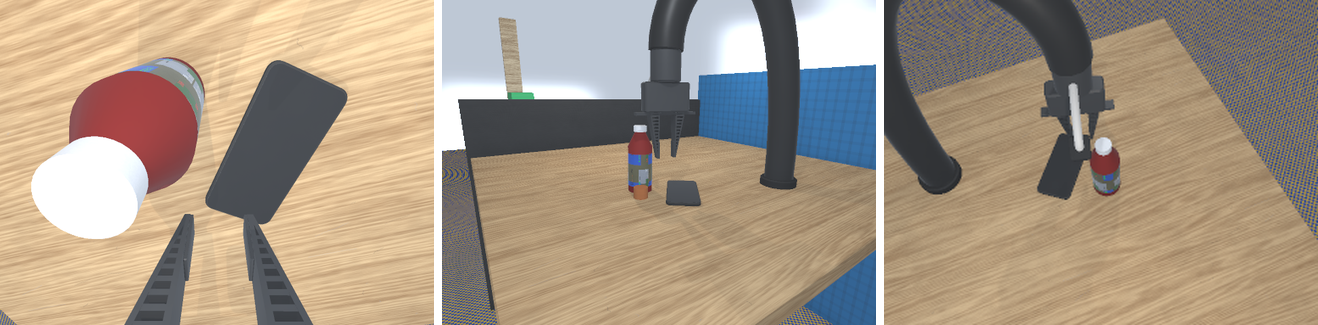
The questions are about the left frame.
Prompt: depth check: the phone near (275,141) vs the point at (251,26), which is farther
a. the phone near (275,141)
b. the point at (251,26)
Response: a.

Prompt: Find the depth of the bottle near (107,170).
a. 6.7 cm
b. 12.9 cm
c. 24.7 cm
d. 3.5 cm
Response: a.

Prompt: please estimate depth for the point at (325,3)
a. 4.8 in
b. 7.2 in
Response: b.

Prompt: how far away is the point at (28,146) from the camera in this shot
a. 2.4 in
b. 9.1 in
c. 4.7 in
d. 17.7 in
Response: b.

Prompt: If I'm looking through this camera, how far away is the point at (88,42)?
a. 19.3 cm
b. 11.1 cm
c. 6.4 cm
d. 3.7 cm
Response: a.

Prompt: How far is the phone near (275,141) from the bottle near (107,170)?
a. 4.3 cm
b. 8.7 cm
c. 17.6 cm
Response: c.

